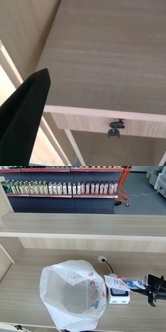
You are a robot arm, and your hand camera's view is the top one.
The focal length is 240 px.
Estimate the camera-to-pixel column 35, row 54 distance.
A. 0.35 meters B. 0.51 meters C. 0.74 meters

B.

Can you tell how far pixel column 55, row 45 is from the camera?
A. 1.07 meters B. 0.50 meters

B.

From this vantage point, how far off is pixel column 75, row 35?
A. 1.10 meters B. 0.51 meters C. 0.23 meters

B.

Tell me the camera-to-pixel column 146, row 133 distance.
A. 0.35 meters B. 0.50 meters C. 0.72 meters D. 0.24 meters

B.

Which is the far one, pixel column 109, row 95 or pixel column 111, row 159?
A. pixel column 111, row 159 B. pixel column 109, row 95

A.

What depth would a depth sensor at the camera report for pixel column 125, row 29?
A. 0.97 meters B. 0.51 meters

B.

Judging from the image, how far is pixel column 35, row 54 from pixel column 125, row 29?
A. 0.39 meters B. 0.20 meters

B.

